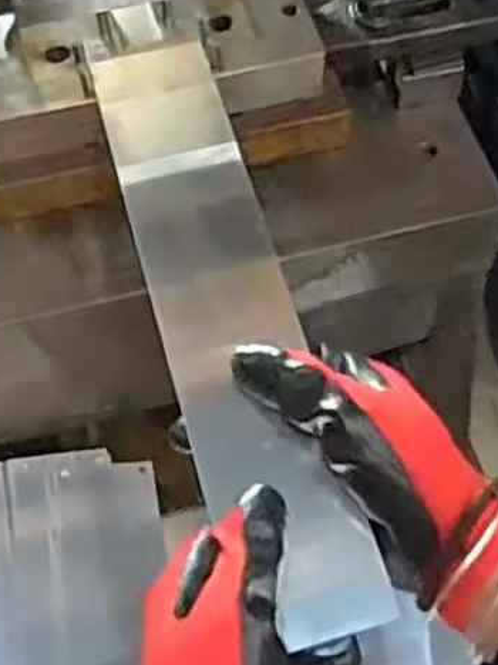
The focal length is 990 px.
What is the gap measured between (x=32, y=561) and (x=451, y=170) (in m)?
0.34

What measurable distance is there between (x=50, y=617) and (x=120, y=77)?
306mm

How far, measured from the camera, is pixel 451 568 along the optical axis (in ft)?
1.24

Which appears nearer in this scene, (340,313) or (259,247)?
(259,247)

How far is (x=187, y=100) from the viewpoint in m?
0.51

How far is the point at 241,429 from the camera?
0.43 m

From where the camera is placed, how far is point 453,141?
1.897ft

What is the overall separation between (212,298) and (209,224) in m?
0.04

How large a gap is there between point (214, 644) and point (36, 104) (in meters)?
0.29

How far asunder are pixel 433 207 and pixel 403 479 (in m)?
0.22

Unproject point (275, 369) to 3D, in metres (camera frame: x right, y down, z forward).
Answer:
(0.011, 0.016, 0.416)

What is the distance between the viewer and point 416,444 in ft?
1.27

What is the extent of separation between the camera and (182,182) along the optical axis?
0.49 meters

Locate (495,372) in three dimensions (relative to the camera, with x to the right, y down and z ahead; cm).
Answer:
(32.4, 5.3, 127.8)

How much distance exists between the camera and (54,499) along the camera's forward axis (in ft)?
2.01

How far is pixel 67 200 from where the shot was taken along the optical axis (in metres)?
0.56

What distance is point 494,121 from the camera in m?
1.12

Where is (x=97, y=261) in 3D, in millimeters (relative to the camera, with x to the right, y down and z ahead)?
(-80, -38, 536)
